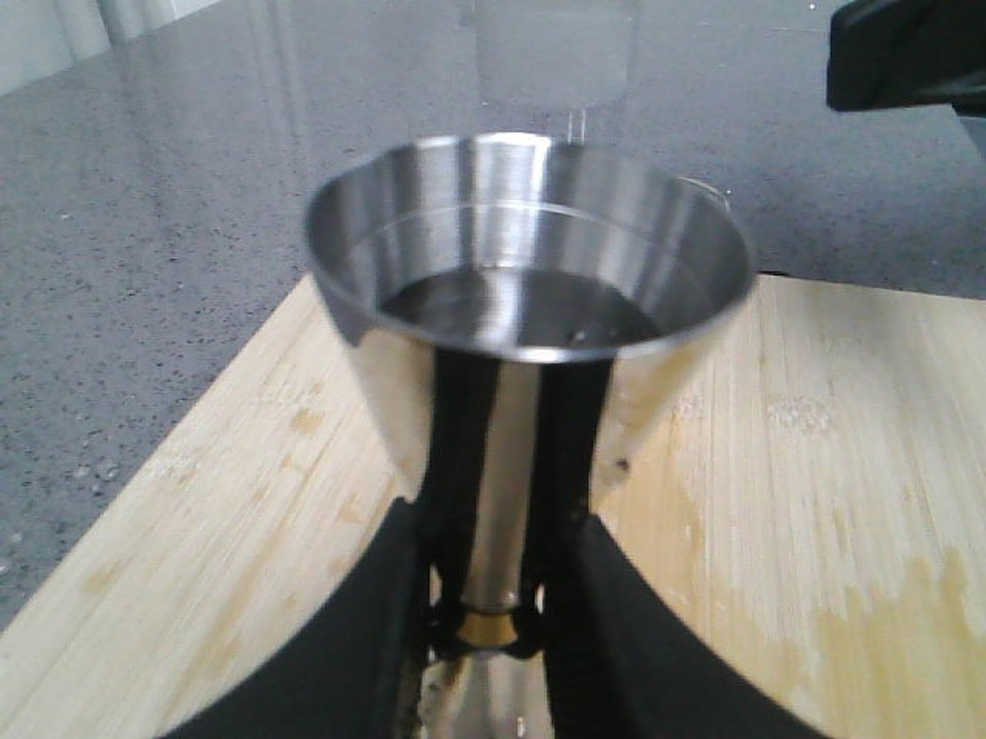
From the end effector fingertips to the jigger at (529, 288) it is 4.2 centimeters.
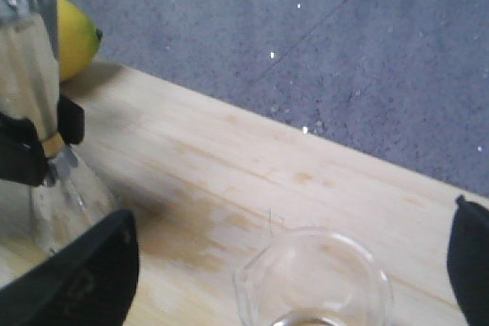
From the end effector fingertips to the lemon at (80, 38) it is 25.0 centimeters.
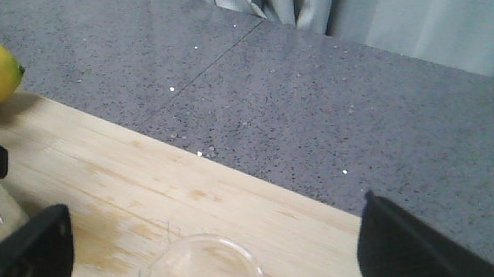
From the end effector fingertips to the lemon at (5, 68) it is 27.1 centimeters.
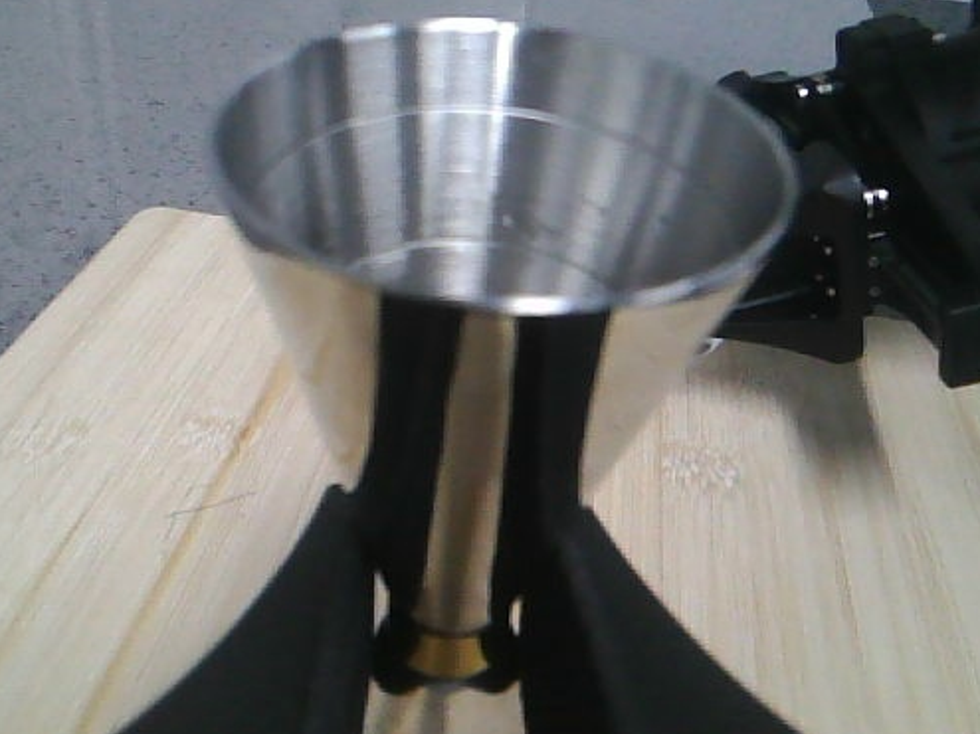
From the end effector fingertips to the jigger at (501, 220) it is 4.1 centimeters.
